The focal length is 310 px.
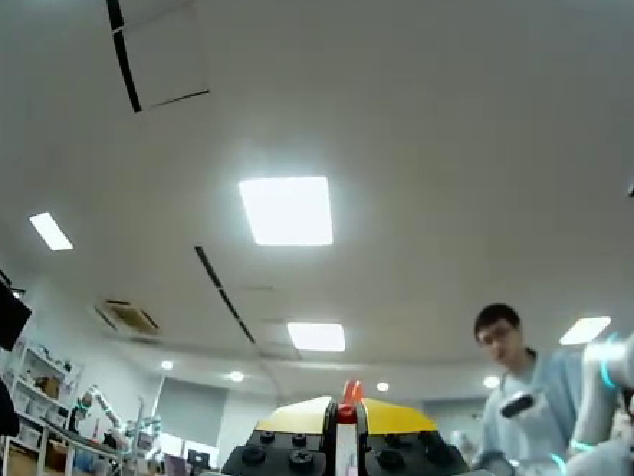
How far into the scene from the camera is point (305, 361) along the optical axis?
3.842 metres

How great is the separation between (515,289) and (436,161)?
66.82 inches

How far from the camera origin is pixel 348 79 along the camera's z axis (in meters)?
1.445

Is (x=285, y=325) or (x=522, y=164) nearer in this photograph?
(x=522, y=164)

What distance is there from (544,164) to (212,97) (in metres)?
2.097

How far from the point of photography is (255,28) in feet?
4.173

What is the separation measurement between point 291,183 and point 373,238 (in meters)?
0.745

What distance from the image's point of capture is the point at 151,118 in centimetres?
167.0

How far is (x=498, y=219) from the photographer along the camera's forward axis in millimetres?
1936

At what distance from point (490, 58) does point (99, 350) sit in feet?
20.356

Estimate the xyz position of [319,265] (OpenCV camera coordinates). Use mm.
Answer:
(23, 224, 2504)

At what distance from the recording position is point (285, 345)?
3653 mm

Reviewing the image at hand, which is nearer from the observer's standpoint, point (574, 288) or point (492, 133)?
point (492, 133)

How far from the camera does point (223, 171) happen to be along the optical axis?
194.9 centimetres

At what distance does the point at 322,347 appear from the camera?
3494 mm

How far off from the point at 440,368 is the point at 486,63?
3.766 meters

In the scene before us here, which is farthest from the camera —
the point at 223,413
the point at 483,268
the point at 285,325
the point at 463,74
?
the point at 223,413

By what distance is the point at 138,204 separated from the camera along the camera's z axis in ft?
7.255

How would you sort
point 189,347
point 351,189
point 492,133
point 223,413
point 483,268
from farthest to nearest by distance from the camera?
point 223,413, point 189,347, point 483,268, point 351,189, point 492,133

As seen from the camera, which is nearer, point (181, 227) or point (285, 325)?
point (181, 227)

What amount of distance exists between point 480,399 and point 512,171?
15.807 ft

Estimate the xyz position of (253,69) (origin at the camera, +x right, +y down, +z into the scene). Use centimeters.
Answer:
(-36.1, -91.2, 144.8)

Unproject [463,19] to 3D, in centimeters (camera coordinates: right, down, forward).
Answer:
(66.2, -110.4, 108.0)
